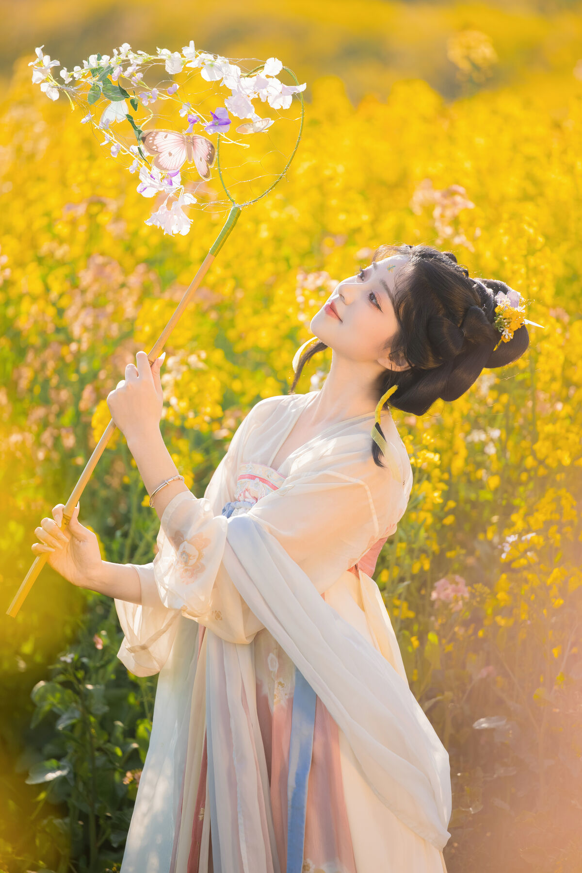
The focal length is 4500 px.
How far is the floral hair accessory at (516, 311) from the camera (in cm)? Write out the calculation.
Edges: (496, 296), (513, 336)
True size ≈ 6.6 cm
Apparent size = √((513 - 496)² + (336 - 296)²) = 43 px
Distance from the camera = focal length × true size / apparent size = 4500 × 6.6 / 43 = 690.7 cm
